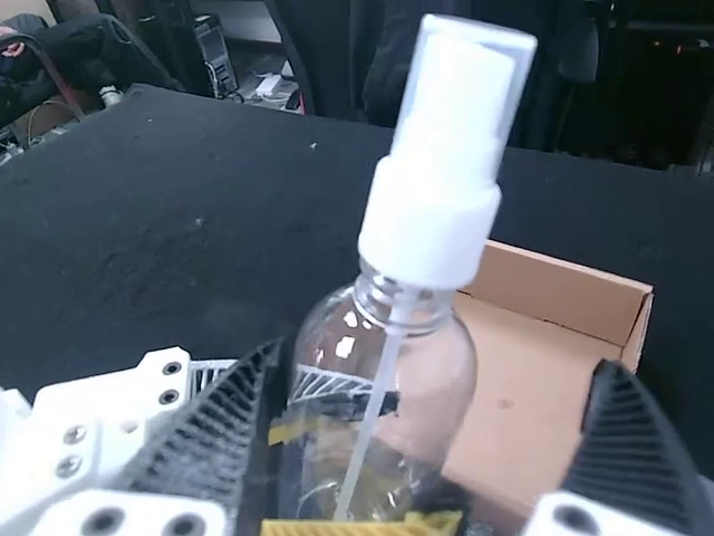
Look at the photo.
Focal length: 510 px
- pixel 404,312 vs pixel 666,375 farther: pixel 666,375
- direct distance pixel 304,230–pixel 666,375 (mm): 255
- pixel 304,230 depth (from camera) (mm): 397
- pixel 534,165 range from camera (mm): 409
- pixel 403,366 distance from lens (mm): 104
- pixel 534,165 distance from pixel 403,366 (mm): 349
